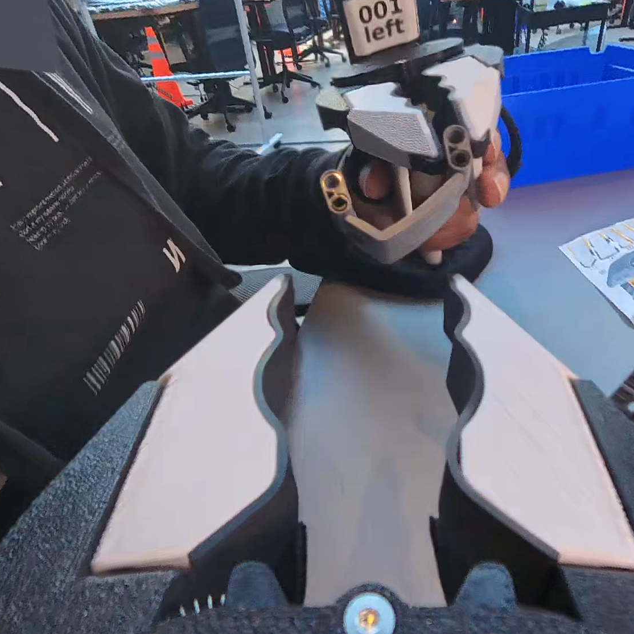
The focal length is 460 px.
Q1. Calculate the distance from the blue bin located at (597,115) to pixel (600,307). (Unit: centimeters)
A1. 26.6

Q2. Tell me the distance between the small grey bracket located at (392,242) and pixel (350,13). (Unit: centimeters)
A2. 17.9

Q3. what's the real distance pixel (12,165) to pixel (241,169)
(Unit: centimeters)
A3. 23.4

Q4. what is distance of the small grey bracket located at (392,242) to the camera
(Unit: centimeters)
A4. 14.0

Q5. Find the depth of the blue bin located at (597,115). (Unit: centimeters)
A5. 45.7

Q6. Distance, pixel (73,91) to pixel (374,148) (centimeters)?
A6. 16.8

